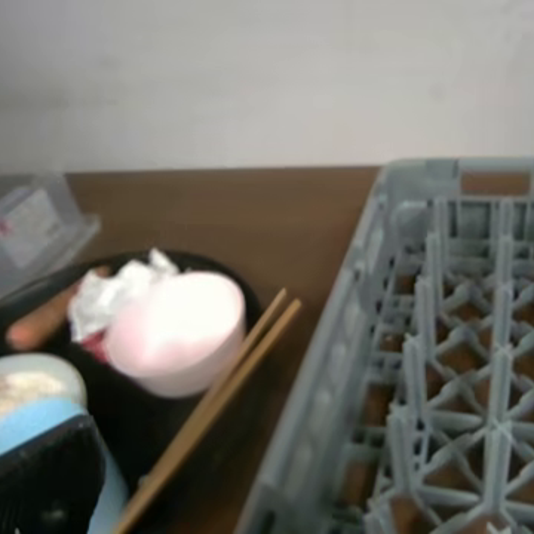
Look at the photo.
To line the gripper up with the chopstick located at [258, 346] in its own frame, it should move 62 mm to the left and 167 mm down.
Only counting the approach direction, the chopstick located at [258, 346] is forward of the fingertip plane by 280 mm.
